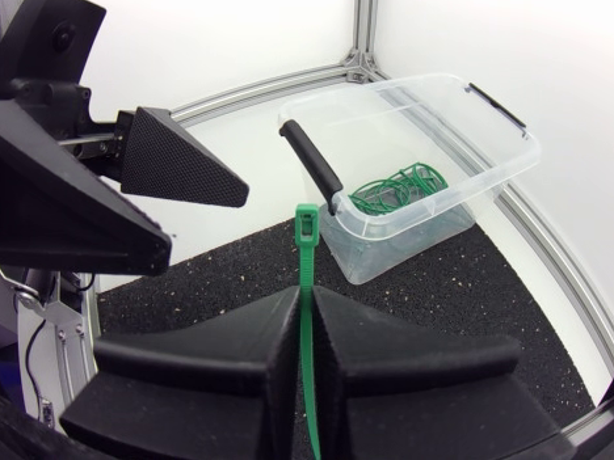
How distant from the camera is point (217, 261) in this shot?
40.3 cm

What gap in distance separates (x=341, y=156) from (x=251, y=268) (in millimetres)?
194

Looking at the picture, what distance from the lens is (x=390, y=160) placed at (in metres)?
0.444

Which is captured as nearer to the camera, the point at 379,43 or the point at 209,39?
the point at 209,39

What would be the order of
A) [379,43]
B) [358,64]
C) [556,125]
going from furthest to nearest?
[358,64] → [379,43] → [556,125]

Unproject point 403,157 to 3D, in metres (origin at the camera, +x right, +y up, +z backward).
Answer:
(0.156, 0.115, -0.454)

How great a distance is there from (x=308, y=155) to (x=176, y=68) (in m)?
0.478

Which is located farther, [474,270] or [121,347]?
[474,270]

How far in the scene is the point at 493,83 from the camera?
394 millimetres

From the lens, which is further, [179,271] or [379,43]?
[379,43]

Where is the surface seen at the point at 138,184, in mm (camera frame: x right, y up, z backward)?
(-91, 24, -142)

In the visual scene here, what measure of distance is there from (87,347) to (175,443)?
1.357ft

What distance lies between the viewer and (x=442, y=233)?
0.376 m

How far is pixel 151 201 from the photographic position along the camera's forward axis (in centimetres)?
48.1

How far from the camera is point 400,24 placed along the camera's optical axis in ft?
1.704

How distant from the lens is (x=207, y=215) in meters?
0.460

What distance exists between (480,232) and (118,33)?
75.1 cm

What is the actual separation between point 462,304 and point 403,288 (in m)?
0.087

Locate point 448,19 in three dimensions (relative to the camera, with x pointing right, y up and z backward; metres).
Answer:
(0.263, 0.389, -0.405)

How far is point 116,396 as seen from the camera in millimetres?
34

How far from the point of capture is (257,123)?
59.6 centimetres

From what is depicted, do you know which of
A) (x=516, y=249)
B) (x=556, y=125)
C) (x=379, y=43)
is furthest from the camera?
(x=379, y=43)

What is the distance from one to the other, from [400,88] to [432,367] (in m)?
0.384
